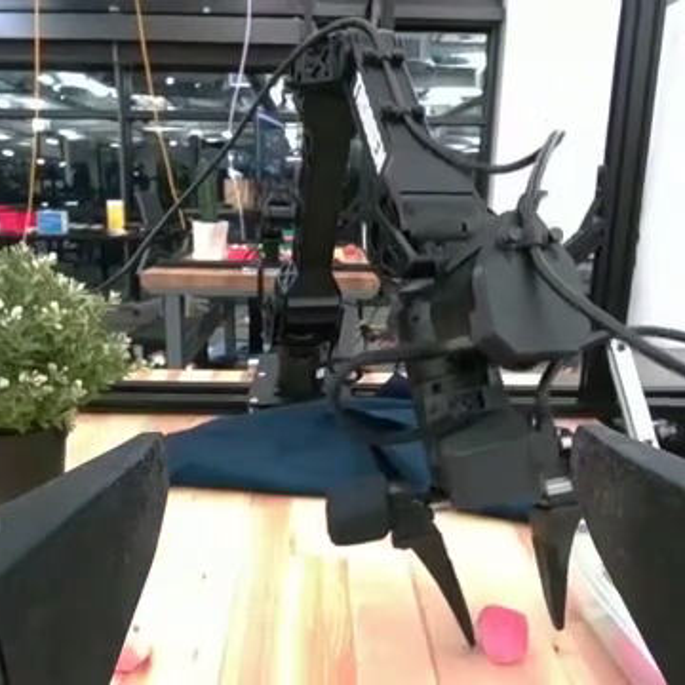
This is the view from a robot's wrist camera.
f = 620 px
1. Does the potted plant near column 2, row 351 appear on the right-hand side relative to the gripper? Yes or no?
No
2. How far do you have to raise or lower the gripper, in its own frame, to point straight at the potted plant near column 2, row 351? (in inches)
down 3.7
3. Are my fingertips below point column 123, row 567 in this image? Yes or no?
No
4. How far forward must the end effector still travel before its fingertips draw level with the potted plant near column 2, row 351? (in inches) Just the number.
12.3
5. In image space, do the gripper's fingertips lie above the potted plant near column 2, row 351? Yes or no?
No
